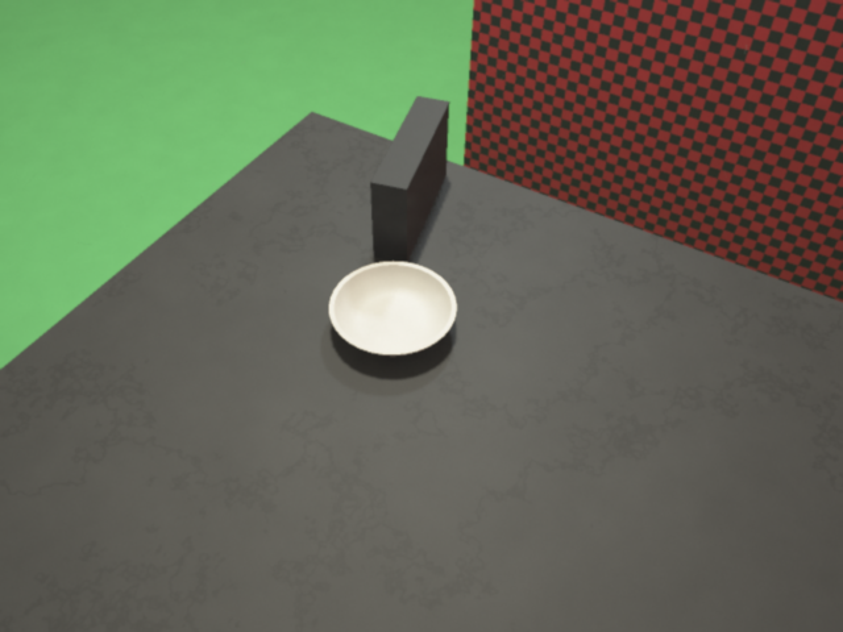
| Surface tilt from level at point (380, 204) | 90 degrees |
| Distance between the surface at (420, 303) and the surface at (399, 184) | 81 mm |
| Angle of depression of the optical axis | 47 degrees |
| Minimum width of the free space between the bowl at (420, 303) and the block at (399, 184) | 17 mm |
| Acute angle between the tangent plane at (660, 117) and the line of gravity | 0 degrees |
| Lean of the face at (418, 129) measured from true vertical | 90 degrees |
